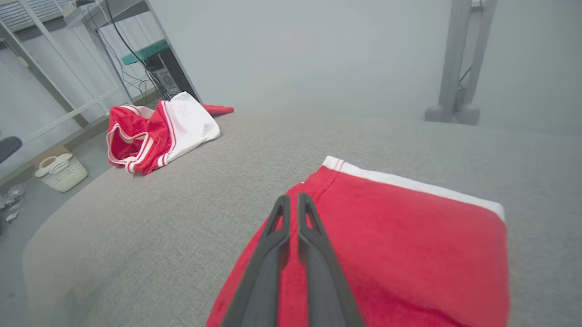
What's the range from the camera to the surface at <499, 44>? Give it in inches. 16.5
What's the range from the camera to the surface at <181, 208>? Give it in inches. 11.2
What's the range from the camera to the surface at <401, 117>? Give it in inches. 24.0
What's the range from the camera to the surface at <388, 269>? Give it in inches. 5.2
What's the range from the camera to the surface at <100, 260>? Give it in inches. 10.1
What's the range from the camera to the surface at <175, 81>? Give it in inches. 57.4
